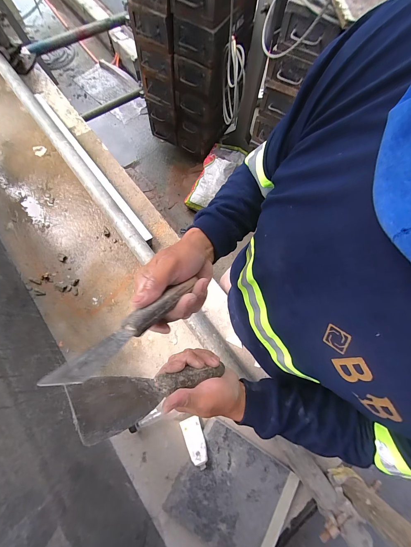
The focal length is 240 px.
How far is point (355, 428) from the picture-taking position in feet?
1.039

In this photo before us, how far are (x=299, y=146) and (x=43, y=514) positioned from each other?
0.549m

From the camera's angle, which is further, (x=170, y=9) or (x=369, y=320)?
(x=170, y=9)

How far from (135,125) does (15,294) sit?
6.286ft

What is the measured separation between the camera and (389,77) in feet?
0.569

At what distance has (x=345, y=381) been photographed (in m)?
0.228

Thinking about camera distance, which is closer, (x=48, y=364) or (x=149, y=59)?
(x=48, y=364)

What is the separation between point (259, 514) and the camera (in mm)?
523

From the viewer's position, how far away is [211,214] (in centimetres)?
33.5

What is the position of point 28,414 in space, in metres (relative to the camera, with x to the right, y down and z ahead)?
(-0.297, 0.237, 0.404)

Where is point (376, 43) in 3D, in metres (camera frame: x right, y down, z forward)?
(0.133, -0.179, 0.178)

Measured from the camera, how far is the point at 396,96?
0.167 m

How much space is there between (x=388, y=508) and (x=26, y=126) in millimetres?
1469

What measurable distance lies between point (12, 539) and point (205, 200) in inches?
58.48

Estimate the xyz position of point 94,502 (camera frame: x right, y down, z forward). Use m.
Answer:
(-0.188, 0.387, 0.409)

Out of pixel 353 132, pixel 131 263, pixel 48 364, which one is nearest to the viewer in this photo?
pixel 353 132

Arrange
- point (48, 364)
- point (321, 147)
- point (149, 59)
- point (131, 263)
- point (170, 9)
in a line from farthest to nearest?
point (149, 59), point (170, 9), point (131, 263), point (48, 364), point (321, 147)

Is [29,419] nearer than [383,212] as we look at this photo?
No

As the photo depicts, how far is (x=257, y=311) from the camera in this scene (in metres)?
0.332

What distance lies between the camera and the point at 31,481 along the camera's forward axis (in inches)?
13.25

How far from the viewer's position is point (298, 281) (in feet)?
0.813

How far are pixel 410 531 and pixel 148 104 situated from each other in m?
1.985

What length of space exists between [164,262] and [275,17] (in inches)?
50.78
